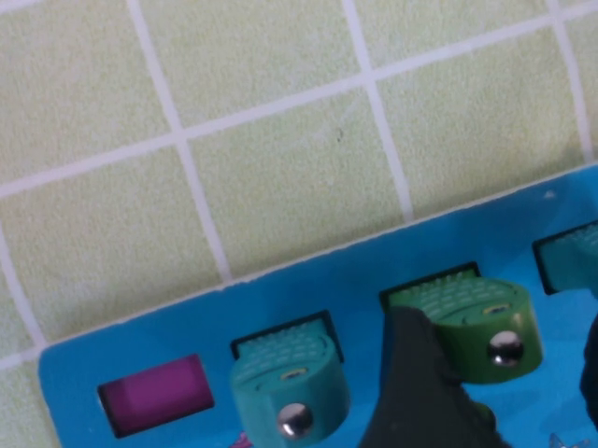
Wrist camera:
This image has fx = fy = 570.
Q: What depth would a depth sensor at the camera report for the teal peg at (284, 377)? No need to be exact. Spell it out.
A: four inches
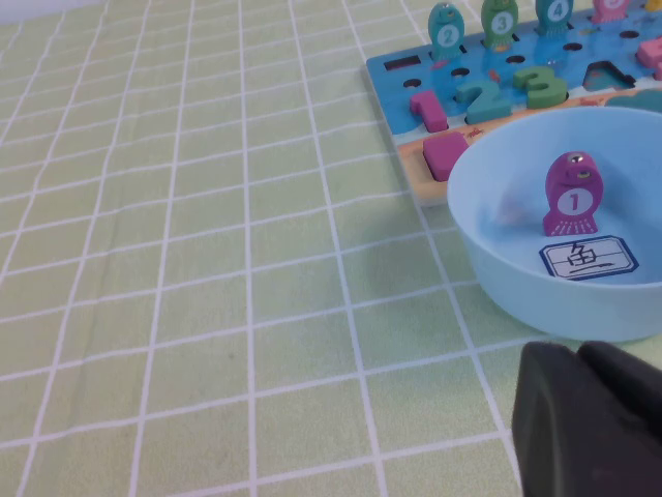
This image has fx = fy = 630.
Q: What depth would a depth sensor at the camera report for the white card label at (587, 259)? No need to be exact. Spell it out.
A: eleven inches
